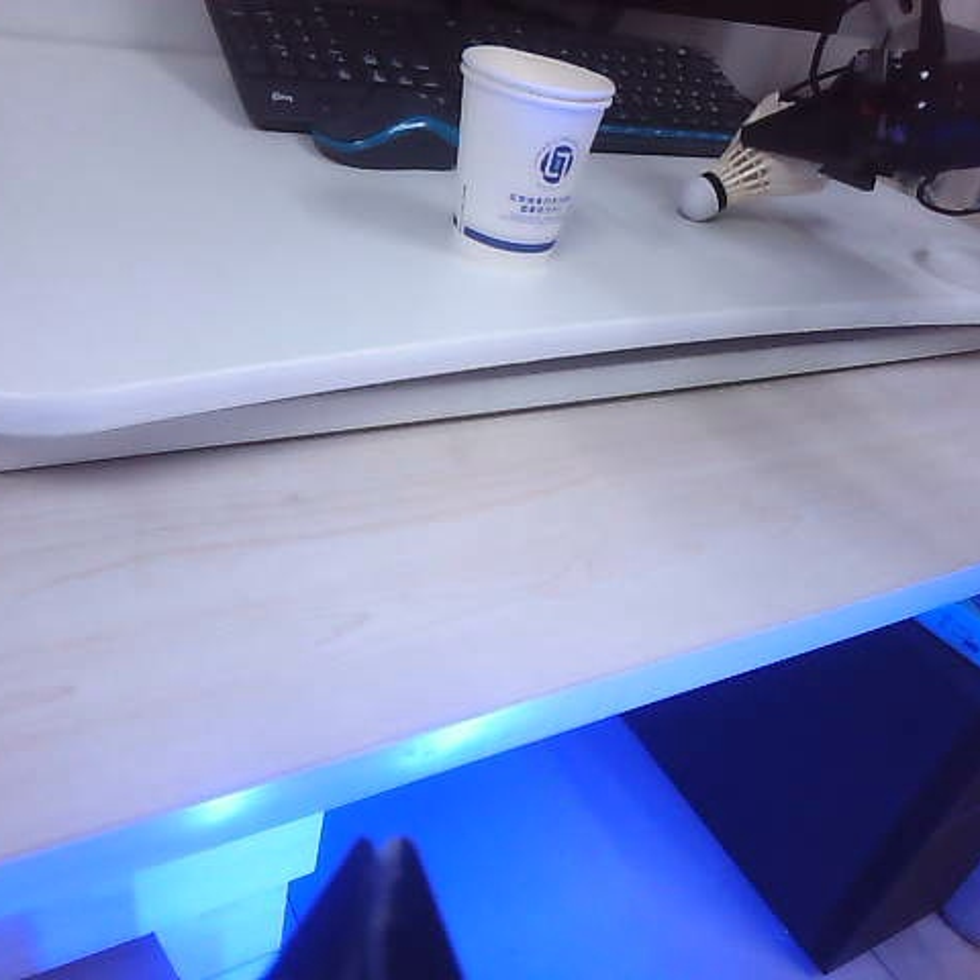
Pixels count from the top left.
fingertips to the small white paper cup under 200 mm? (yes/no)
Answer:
No
